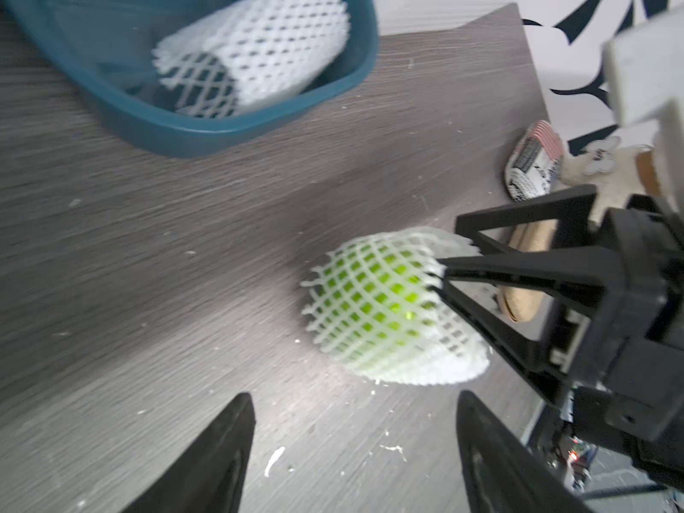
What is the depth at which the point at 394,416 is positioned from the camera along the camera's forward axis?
0.23 meters

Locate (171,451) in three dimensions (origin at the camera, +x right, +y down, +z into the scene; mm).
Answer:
(-86, 92, 150)

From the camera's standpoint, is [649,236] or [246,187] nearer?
[649,236]

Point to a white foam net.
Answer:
(402,359)

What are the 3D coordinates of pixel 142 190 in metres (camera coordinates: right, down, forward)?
(-0.104, -0.033, 0.152)

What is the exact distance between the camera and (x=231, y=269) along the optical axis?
0.17 m

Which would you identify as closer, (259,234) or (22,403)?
(22,403)

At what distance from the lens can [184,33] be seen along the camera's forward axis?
13.1 cm

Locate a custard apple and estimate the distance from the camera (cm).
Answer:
[375,298], 15.4 cm

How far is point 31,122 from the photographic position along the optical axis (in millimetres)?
131

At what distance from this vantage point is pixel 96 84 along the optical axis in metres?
0.09

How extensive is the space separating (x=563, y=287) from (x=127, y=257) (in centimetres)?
19.4

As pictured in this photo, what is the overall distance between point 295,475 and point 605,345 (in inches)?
7.01

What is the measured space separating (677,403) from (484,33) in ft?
1.45

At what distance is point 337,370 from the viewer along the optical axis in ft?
0.68

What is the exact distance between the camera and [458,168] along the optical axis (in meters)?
0.31

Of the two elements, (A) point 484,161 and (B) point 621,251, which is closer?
(B) point 621,251

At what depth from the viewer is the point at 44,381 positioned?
12.8 cm

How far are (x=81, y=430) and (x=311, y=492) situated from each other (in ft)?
0.43
